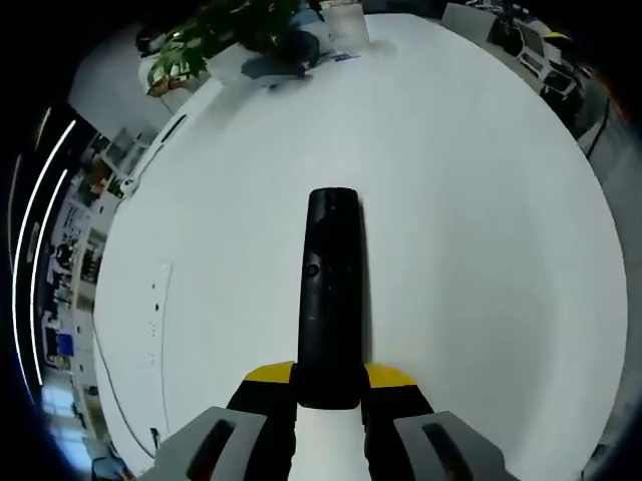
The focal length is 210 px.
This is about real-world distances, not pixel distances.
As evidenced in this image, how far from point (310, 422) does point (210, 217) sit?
230mm

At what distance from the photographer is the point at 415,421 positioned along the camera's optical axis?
0.050 m

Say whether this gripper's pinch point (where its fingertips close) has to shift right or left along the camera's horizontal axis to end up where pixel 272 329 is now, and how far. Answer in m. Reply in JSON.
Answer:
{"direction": "left", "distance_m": 0.044}

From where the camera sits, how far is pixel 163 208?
10.62 inches

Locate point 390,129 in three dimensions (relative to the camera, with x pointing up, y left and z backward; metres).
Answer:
(0.130, -0.059, -0.182)

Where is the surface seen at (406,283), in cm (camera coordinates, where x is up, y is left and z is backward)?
(-1.8, -5.1, -13.7)

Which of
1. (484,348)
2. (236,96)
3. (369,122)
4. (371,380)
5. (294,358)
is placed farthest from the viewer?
(236,96)

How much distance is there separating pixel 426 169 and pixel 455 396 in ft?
0.584

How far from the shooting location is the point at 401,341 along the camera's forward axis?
12.7cm

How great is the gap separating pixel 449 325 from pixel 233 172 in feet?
0.895

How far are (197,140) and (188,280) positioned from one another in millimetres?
302

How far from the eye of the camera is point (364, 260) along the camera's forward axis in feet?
0.493

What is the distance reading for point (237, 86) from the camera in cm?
37.0

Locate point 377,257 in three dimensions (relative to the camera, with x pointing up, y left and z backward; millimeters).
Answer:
(0, -32, -149)

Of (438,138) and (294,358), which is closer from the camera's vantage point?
(294,358)

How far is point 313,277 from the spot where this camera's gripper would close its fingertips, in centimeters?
4.0

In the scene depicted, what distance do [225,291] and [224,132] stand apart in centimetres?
27.6

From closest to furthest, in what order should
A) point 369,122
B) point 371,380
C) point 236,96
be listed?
point 371,380, point 369,122, point 236,96

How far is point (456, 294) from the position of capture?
12.5 cm

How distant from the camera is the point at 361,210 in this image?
0.163 meters

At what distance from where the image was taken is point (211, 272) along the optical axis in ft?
0.621

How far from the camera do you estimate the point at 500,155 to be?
141 millimetres

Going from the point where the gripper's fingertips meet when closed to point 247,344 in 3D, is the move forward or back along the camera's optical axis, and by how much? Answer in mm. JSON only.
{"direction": "forward", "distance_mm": 32}

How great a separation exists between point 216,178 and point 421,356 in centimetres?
29.6

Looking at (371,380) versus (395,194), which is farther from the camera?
(395,194)

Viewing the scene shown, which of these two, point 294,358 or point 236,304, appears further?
point 236,304

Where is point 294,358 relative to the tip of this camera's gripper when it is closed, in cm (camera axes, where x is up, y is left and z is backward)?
(-2.4, 2.5, -1.9)
